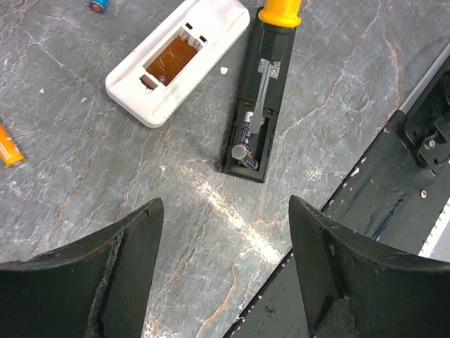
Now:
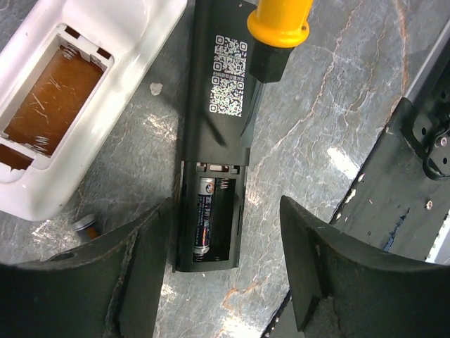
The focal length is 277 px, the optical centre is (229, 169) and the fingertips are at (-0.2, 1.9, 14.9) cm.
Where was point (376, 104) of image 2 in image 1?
[375, 110]
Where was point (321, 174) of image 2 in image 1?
[331, 150]
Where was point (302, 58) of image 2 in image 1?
[319, 69]
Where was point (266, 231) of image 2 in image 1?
[287, 180]
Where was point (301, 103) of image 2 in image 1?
[318, 97]
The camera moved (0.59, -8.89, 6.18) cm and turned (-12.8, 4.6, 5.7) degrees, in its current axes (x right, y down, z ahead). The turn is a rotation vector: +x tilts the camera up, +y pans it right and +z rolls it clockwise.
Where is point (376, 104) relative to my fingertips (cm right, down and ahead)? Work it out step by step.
Same point in image 1: (375, 110)
Lens distortion: small
Without the rotation = (375, 110) rotated by (12.8, -4.6, -5.7) degrees = (348, 30)
Shift in y = 30 − 104 = -74 px
Pixels from centre = 30 − 169 = -139 px
Depth = (focal length × move down − pixels from centre × move ahead) ÷ shift = (277 × (-8.89) − (-139) × 6.18) ÷ (-74) = (-2462.53 − (-859.02)) ÷ (-74) = -1603.51 ÷ (-74) = 21.7 cm
Right of the camera = (x − centre x) × depth ÷ focal length = (376 − 229) × 21.7 ÷ 277 = 11.5 cm
Down from the camera = (y − centre y) × depth ÷ focal length = (104 − 169) × 21.7 ÷ 277 = -5.1 cm
Offset = (right, down, depth) − fingertips = (11.5, -5.1, 21.7) − (-0.2, 1.9, 14.9) = (11.7, -7.0, 6.8) cm
If I closed now, would that point be between the fingertips? no
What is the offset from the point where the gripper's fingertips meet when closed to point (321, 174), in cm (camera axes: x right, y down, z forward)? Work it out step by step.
Same point in image 1: (331, 150)
Lens distortion: small
Without the rotation = (331, 150) rotated by (12.8, -4.6, -5.7) degrees = (305, 78)
Shift in y = 78 − 174 = -96 px
Pixels from centre = 78 − 169 = -91 px
Depth = (focal length × move down − pixels from centre × move ahead) ÷ shift = (277 × (-8.89) − (-91) × 6.18) ÷ (-96) = (-2462.53 − (-562.38)) ÷ (-96) = -1900.15 ÷ (-96) = 19.8 cm
Right of the camera = (x − centre x) × depth ÷ focal length = (321 − 229) × 19.8 ÷ 277 = 6.6 cm
Down from the camera = (y − centre y) × depth ÷ focal length = (174 − 169) × 19.8 ÷ 277 = 0.4 cm
Offset = (right, down, depth) − fingertips = (6.6, 0.4, 19.8) − (-0.2, 1.9, 14.9) = (6.8, -1.5, 4.9) cm
If I closed now, would that point be between the fingertips? no
